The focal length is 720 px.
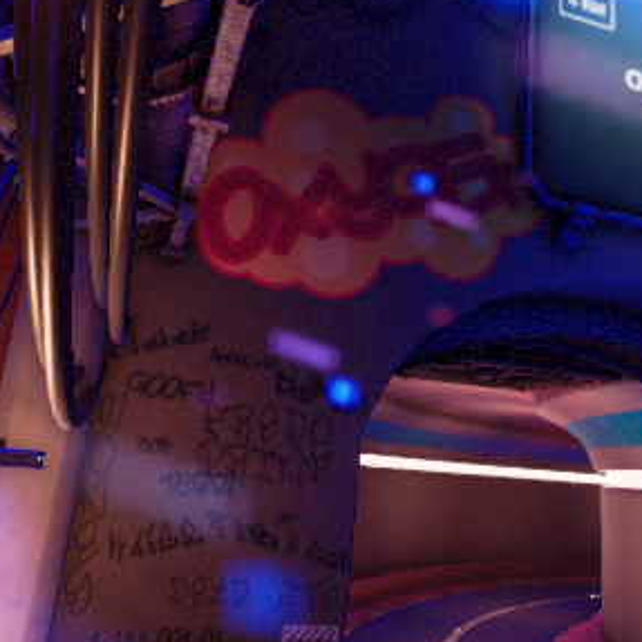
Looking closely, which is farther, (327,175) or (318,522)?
(327,175)

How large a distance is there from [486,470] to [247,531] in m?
47.8

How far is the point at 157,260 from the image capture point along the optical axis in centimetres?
1218

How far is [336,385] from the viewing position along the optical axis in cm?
1261

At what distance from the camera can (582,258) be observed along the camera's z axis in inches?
564

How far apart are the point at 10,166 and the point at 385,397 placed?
32460mm

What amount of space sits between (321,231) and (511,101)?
521 cm

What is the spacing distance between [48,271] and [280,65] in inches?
410

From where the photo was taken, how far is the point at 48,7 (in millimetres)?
2706

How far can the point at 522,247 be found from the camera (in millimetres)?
14006

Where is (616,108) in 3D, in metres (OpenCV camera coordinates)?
(6.31, -4.53, 14.39)

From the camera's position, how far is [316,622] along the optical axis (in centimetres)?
1193

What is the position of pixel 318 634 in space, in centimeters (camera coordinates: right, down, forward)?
(4, 498, 1192)

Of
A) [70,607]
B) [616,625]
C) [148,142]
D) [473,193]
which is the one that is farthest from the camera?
[616,625]

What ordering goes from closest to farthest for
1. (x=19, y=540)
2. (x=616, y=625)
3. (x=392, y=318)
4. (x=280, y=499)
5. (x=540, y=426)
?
1. (x=19, y=540)
2. (x=280, y=499)
3. (x=392, y=318)
4. (x=616, y=625)
5. (x=540, y=426)

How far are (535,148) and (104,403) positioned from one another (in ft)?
30.1

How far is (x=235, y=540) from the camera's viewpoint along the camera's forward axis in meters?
11.8

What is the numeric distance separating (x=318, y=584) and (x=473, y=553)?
150 ft

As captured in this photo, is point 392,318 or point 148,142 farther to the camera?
point 392,318

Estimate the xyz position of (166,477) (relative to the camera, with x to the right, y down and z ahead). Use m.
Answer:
(-2.35, 2.41, 11.71)

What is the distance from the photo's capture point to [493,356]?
64.6 ft

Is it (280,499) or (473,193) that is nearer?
(280,499)

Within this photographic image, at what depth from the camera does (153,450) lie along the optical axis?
11722 millimetres
